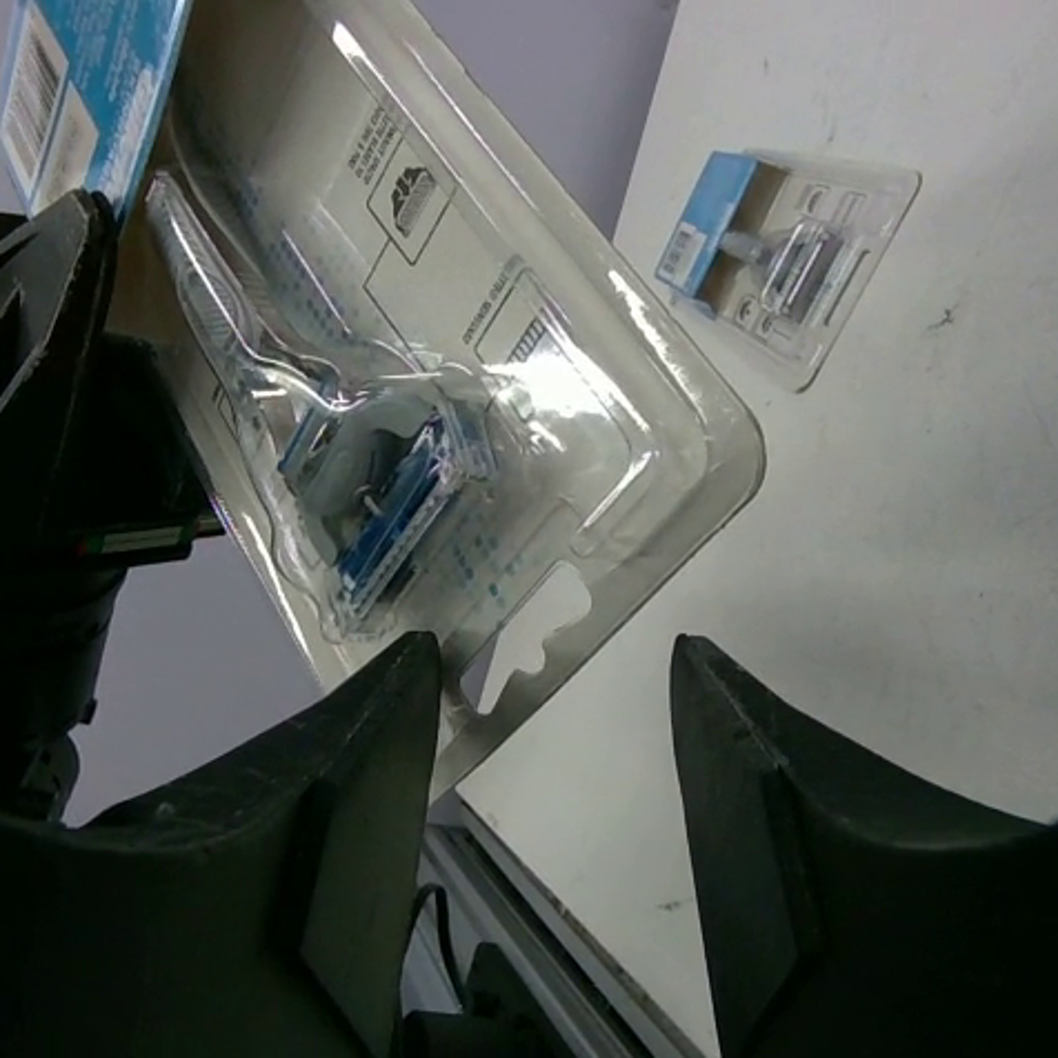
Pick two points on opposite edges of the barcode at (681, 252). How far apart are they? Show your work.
Real size ≈ 3.3 cm
Endpoints: (670, 280), (693, 227)
Apparent size = √((693 - 670)² + (280 - 227)²) = 58 px
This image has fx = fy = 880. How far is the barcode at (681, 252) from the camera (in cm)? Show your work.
Depth = focal length × real size / apparent size = 880 × 3.3 / 58 = 50.1 cm
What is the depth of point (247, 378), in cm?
14.7
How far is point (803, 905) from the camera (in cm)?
6.5
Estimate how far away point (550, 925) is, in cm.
47.0
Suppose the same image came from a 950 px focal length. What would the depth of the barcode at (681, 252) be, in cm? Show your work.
Depth = focal length × real size / apparent size = 950 × 3.3 / 58 = 54.1 cm
